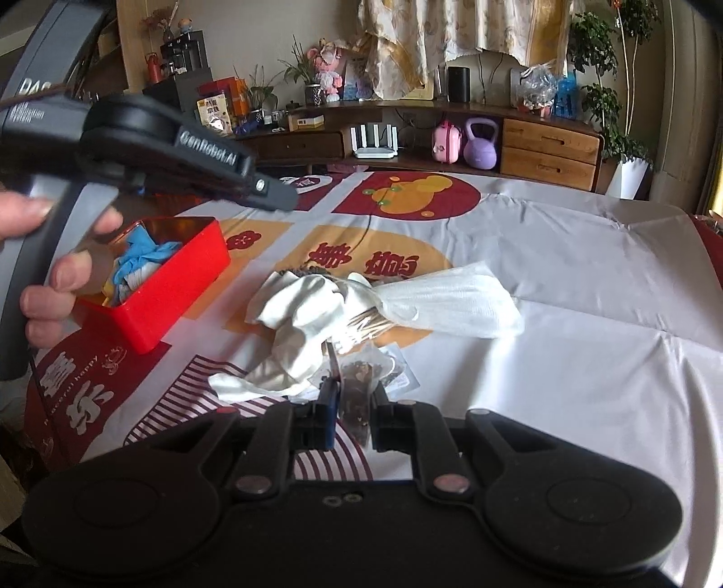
the spot at (327,39)/the spot at (575,162) farther from lens: the spot at (327,39)
the spot at (325,144) z-depth: 1.7 meters
more remote of the spot at (601,358) and the spot at (490,78): the spot at (490,78)
farther from lens, the spot at (183,292) or the spot at (77,208): the spot at (183,292)
